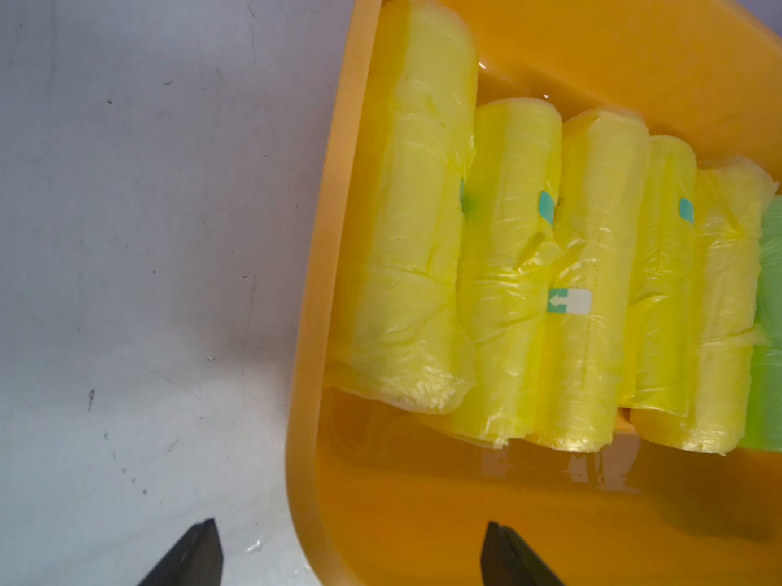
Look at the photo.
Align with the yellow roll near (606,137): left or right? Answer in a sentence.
Measured against the claw, the yellow roll near (606,137) lies right.
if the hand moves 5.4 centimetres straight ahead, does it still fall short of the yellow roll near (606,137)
Yes.
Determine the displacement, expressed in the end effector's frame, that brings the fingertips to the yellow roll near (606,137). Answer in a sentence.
In the gripper's own frame, the offset from the fingertips to the yellow roll near (606,137) is 10.3 centimetres right, 8.5 centimetres up and 11.9 centimetres forward.
